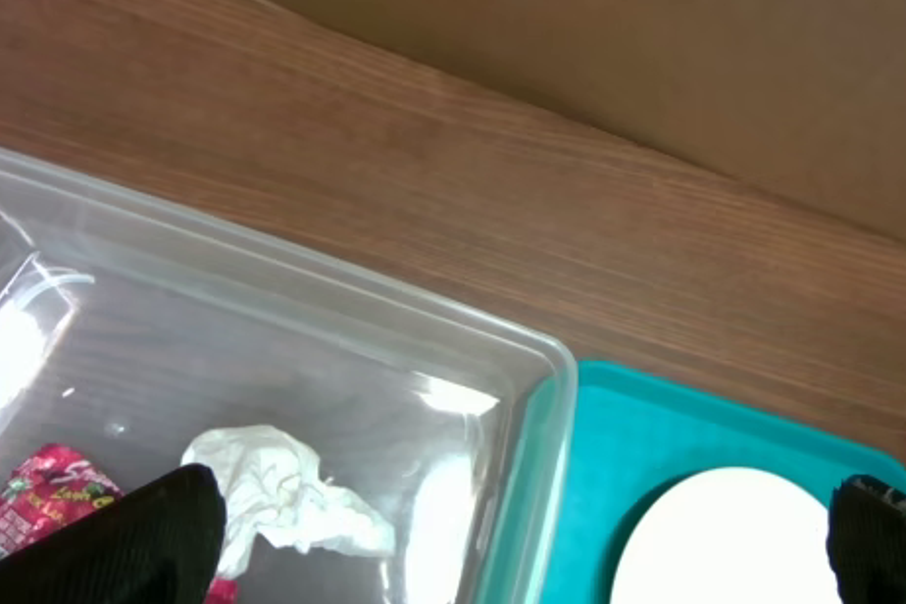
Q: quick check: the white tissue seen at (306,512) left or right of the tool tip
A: Left
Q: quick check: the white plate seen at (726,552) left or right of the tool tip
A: Right
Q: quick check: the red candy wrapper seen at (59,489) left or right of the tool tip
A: Left
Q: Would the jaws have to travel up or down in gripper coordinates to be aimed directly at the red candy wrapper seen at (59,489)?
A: Down
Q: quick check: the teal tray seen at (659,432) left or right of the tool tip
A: Right
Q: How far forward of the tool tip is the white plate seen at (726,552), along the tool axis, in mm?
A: 221 mm
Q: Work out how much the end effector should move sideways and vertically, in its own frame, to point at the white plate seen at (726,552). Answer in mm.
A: 128 mm right, 270 mm down
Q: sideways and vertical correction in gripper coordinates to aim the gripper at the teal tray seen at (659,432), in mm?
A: 88 mm right, 212 mm down
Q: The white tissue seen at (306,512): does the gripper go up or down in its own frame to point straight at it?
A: Down
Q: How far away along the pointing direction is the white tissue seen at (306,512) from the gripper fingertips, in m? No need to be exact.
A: 0.16 m
